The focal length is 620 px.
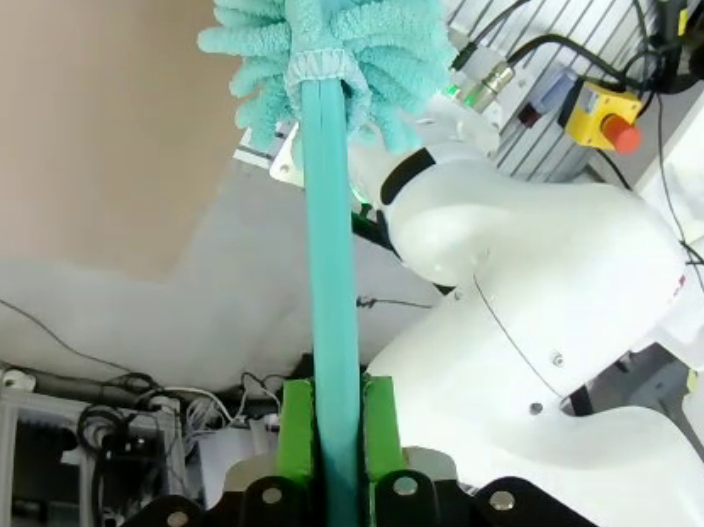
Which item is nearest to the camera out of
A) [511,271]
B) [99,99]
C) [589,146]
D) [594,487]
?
[594,487]

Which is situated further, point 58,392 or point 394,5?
point 58,392

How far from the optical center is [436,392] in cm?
38.2

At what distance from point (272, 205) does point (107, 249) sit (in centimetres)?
111.3

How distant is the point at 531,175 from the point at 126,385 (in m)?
1.580

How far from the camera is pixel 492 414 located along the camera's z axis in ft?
1.230

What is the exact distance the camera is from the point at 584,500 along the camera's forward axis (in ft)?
1.155

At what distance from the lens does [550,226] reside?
0.396 meters

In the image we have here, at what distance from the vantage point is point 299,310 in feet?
6.302

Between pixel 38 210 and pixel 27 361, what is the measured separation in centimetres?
152.3

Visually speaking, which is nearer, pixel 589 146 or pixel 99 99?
pixel 99 99

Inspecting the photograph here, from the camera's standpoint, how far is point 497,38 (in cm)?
64.3

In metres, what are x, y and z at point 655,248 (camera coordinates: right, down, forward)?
(0.195, -0.008, 0.363)

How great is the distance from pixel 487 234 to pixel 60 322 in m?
1.591

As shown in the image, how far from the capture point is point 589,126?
70.3 centimetres

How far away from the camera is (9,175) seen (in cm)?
44.8

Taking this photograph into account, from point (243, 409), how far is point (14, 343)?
2.657 feet

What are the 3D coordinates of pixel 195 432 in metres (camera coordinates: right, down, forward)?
(-0.522, 0.581, 1.996)

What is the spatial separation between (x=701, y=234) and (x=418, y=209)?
517mm

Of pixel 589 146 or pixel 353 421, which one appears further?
pixel 589 146

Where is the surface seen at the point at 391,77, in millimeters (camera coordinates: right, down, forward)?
(9, -43, 137)

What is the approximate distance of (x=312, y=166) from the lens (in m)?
0.126

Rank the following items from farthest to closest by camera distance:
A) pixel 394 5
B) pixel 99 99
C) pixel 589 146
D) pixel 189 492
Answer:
pixel 189 492, pixel 589 146, pixel 99 99, pixel 394 5
